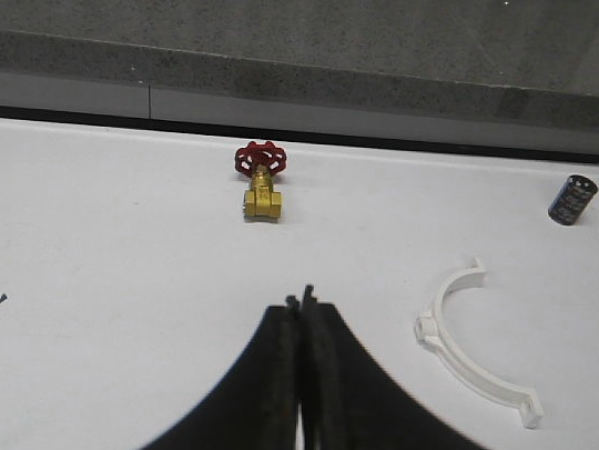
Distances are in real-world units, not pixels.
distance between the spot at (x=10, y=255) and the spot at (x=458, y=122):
18.7 in
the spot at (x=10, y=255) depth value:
17.2 in
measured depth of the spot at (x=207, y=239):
19.1 in
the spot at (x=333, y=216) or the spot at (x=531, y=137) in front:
the spot at (x=333, y=216)
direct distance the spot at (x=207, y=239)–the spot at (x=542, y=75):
16.8 in
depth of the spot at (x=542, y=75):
24.6 in
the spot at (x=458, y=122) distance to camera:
24.5 in
